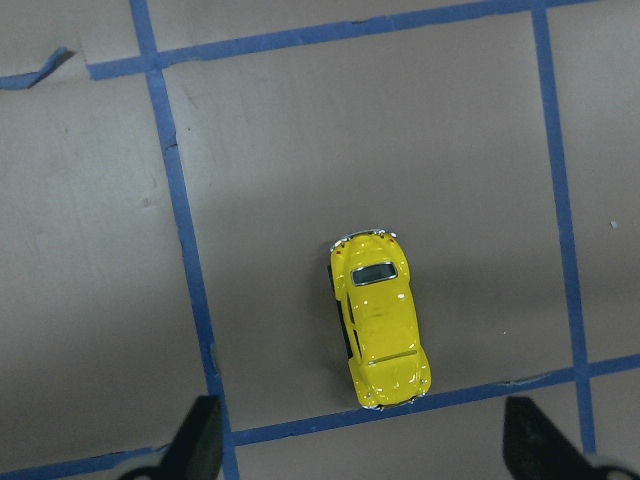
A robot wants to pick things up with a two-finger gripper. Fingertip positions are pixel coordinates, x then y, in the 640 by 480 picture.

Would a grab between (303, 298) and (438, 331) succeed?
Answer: Yes

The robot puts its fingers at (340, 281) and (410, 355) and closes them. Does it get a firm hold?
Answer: No

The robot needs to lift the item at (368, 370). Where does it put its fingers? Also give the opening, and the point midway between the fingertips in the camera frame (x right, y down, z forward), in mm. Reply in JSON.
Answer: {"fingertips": [[324, 329], [426, 307]], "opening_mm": 66, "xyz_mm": [33, 48, 291]}

